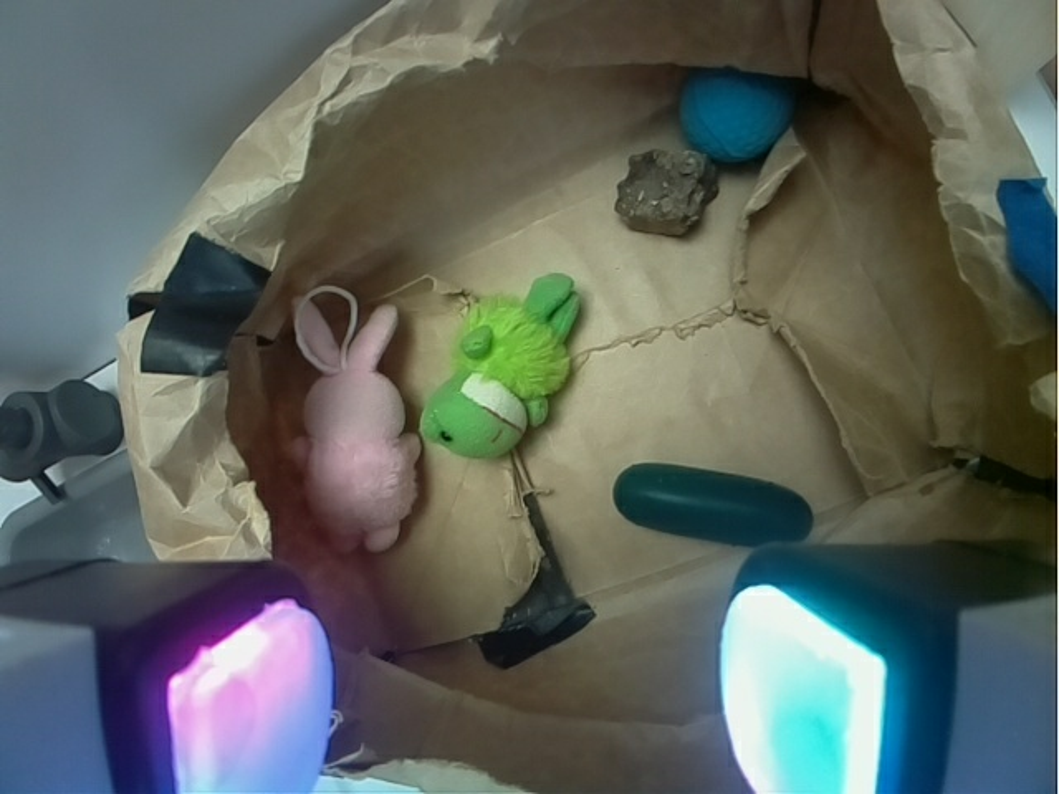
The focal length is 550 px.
how long the green animal in real life
A. 15 centimeters
B. 7 centimeters
C. 31 centimeters
D. 64 centimeters
Answer: B
The green animal width?
A. 7 centimeters
B. 4 centimeters
Answer: B
I want to know how far the pink rabbit is from the camera.
A. 12 centimeters
B. 20 centimeters
Answer: B
